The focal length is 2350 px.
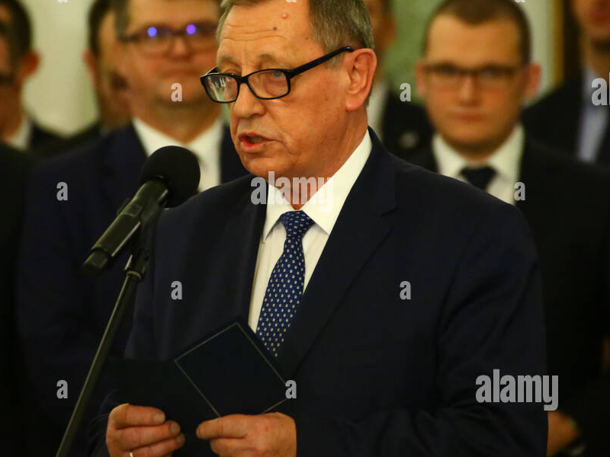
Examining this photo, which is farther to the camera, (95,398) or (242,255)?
(95,398)

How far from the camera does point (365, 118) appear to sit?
15.7 ft

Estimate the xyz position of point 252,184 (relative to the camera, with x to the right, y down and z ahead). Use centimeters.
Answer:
(-11, -9, 500)

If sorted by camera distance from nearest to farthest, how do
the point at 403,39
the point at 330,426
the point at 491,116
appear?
the point at 330,426
the point at 491,116
the point at 403,39

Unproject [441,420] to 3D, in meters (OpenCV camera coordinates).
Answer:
(0.25, 0.35, 4.30)

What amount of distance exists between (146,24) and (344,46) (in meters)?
2.21

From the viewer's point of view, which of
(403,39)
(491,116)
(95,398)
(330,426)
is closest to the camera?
(330,426)

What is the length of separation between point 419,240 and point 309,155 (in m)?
0.27

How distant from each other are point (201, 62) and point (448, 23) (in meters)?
1.09

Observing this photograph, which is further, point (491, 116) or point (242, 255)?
point (491, 116)

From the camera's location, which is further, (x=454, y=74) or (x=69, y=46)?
(x=69, y=46)

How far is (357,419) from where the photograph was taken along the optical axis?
440cm

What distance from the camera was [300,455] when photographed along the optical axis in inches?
165

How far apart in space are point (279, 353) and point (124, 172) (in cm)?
217

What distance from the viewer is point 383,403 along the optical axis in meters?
4.41

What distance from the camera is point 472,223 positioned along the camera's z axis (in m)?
4.51

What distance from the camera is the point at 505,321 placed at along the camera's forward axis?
4.36 m

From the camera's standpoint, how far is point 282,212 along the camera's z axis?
4.71 m

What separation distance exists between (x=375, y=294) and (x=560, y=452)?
2267 millimetres

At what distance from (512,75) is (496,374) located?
314 cm

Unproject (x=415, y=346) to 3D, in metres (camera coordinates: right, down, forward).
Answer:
(0.21, 0.22, 4.39)

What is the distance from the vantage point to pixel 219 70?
4480 millimetres

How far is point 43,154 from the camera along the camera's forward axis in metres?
8.69
